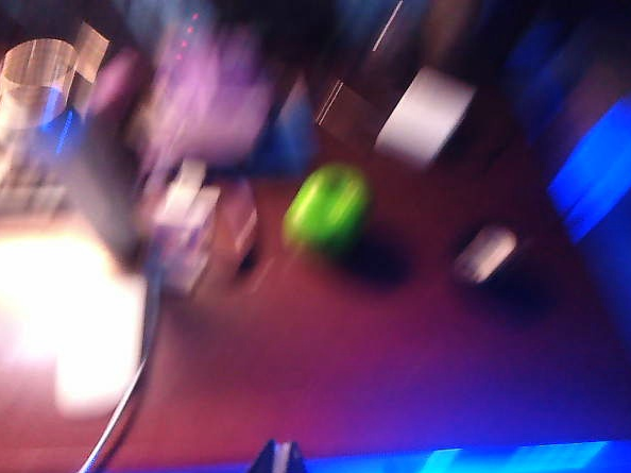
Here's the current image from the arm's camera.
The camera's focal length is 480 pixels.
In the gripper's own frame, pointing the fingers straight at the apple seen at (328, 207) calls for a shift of 0.7 centimetres to the right and 10.9 centimetres down.
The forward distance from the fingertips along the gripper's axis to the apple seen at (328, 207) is 37.5 centimetres.
